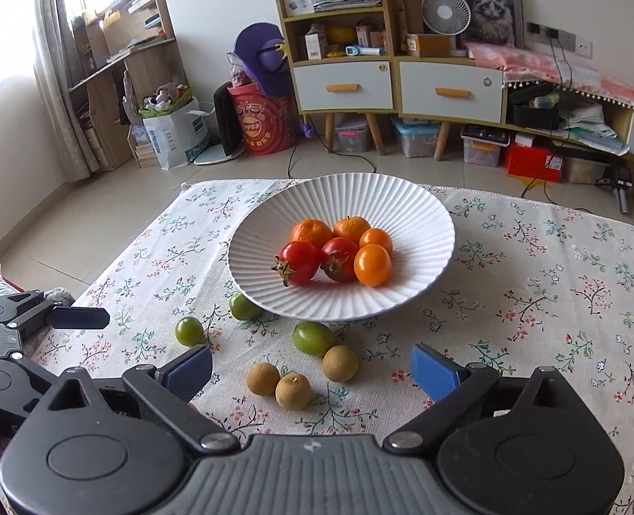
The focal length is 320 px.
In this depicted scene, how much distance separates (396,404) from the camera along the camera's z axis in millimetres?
201

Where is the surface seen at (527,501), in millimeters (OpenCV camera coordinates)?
(35, 39, 32)

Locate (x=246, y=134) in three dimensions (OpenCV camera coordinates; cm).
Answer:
(-31.6, -56.2, 134.8)

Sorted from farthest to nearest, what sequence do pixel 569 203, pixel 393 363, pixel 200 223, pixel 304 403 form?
pixel 569 203 > pixel 200 223 > pixel 393 363 > pixel 304 403

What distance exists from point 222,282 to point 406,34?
1031 mm

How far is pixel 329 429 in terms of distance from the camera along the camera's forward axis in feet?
0.636

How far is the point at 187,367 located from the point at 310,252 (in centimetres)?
17.4

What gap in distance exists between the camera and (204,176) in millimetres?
1348

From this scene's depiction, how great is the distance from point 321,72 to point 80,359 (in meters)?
1.116

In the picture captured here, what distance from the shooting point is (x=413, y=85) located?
0.938 meters

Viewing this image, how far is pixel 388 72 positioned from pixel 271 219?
89.1 centimetres

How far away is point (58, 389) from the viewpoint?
0.060 m

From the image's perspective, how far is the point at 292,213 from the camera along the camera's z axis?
348 millimetres

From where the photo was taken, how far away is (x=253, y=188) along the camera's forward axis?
46.1 centimetres

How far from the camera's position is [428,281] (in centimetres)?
22.2

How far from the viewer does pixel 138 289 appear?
0.341 m

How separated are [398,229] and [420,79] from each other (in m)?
0.878

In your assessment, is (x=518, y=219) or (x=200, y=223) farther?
(x=200, y=223)

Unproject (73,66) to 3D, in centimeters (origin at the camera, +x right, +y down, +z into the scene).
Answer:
(-171.7, -140.4, 145.7)

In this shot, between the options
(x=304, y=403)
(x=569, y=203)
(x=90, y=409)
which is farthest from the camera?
(x=569, y=203)

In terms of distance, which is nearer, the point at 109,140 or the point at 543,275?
the point at 543,275

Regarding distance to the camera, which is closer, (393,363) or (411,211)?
(393,363)

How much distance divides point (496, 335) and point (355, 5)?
41.93 inches
